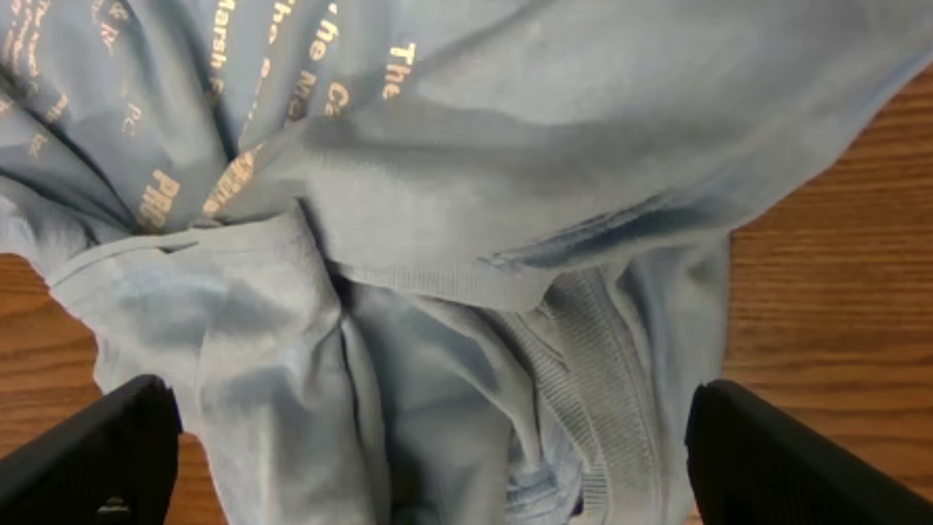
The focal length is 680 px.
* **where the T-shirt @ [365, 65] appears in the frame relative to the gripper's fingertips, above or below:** Above.
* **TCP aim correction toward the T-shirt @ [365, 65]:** Left by 2.4 cm, then up by 0.6 cm.
